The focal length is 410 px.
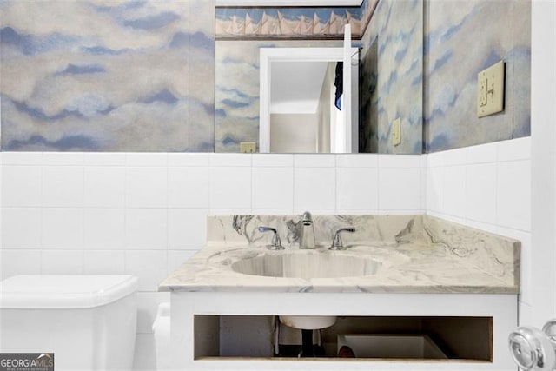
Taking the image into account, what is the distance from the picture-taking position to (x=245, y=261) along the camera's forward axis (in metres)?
1.25

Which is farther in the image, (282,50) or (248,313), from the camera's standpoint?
(282,50)

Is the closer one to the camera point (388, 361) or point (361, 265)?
point (388, 361)

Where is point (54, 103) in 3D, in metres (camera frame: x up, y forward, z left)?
(0.32, 1.57, 0.86)

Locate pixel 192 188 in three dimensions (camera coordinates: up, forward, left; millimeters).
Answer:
(-13, 1529, 322)

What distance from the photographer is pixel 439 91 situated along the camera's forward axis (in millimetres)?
1378

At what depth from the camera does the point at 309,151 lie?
1.52 metres

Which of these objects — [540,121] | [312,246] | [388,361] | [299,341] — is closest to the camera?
[540,121]

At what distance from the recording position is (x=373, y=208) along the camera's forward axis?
1.52 metres

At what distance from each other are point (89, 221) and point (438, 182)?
4.19 feet

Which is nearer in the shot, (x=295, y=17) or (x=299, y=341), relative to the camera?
(x=299, y=341)

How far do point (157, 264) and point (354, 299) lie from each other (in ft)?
2.88

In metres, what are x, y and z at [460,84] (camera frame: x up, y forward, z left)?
(0.30, 1.21, -0.54)

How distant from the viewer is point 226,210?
1523 millimetres

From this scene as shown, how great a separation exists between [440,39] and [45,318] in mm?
1545

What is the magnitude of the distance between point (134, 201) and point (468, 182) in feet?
3.77

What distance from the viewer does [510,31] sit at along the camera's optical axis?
3.09ft

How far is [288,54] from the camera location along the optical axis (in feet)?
5.06

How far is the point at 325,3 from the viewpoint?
61.2 inches

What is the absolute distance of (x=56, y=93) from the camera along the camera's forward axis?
1564mm

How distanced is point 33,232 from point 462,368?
1.50 meters

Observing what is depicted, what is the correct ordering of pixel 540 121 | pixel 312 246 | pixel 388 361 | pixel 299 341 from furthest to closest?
pixel 312 246, pixel 299 341, pixel 388 361, pixel 540 121

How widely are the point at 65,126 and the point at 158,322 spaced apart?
83cm
